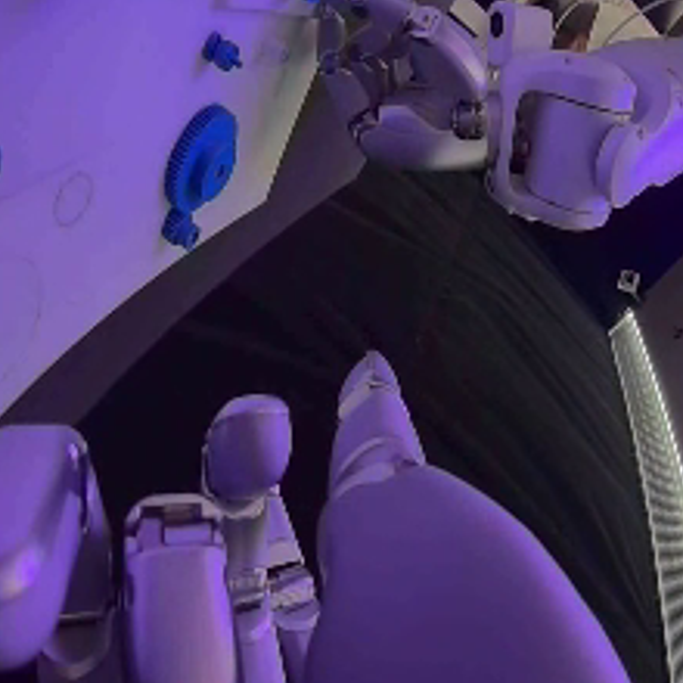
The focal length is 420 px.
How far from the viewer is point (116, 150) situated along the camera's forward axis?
7.66 inches

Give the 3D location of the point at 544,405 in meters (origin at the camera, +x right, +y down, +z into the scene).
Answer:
(0.811, 0.174, 1.545)

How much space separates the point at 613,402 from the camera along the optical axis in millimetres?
2176

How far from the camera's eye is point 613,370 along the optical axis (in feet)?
8.175

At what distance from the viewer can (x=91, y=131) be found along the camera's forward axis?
17.2 cm

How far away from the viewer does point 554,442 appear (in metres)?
1.444

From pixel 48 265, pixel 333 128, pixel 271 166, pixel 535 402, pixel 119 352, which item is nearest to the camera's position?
pixel 48 265

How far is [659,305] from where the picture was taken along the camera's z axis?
2.516m

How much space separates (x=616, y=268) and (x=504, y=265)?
1.341m

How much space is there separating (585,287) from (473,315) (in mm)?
1774

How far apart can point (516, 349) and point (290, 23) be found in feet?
5.107

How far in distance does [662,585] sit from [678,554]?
0.483 feet

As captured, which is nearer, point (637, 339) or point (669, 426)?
point (669, 426)

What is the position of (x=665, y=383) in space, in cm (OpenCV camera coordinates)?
(200.2, 8.6, 213.2)

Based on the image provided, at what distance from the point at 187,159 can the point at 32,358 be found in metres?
0.128

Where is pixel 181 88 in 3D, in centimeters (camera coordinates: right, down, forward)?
(-8.7, -11.6, 21.6)

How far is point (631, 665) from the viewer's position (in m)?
1.003

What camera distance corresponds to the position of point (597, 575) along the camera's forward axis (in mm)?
1173

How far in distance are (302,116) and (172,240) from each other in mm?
200

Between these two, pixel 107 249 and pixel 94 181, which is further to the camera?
pixel 107 249

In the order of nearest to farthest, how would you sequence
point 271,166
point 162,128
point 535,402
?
1. point 162,128
2. point 271,166
3. point 535,402

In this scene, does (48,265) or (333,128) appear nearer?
(48,265)

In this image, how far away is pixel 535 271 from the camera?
235.2 cm
